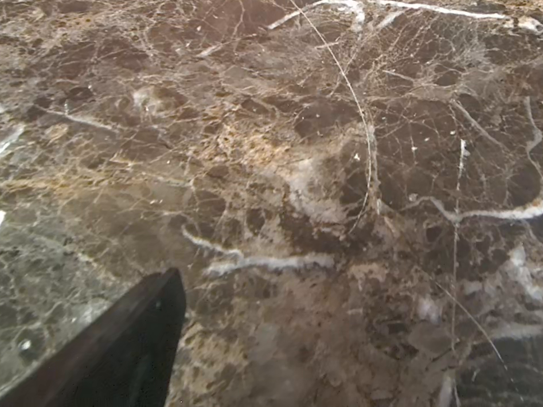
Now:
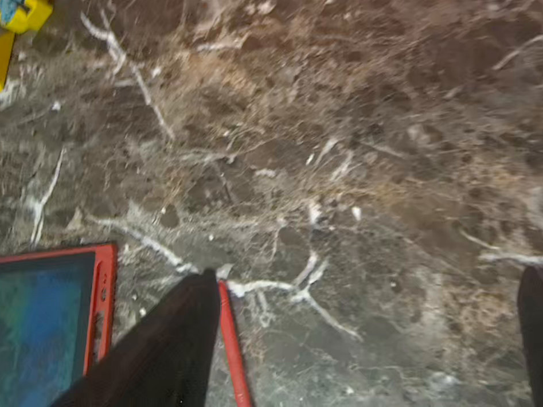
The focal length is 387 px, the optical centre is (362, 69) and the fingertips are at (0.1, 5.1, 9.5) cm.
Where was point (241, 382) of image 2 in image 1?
out of view
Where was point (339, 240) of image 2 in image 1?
out of view
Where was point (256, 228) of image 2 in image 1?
out of view
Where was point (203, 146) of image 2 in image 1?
out of view
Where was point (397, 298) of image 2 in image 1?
[26, 372]
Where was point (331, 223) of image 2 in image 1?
out of view
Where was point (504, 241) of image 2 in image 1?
[249, 239]
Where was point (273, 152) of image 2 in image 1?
out of view
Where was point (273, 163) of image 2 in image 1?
out of view
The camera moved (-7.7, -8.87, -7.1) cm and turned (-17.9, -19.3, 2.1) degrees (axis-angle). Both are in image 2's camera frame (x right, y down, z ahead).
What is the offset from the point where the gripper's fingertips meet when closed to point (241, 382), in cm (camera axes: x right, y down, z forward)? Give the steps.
In image 1: out of view, so can't triangulate
Depth ~ 24.6 cm
Right of the camera ~ -7.7 cm
Down from the camera ~ 18.7 cm
Offset = (right, down, depth) - fingertips = (-7.7, 18.7, 24.6) - (0.1, 5.1, 9.5) = (-7.8, 13.6, 15.1) cm
Would the fingertips close on that exact spot? no
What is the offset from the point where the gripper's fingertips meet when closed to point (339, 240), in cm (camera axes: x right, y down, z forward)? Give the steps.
In image 1: out of view, so can't triangulate
Depth ~ 26.3 cm
Right of the camera ~ -1.6 cm
Down from the camera ~ 10.9 cm
Offset = (right, down, depth) - fingertips = (-1.6, 10.9, 26.3) - (0.1, 5.1, 9.5) = (-1.7, 5.8, 16.8) cm
Would the fingertips close on that exact spot? no
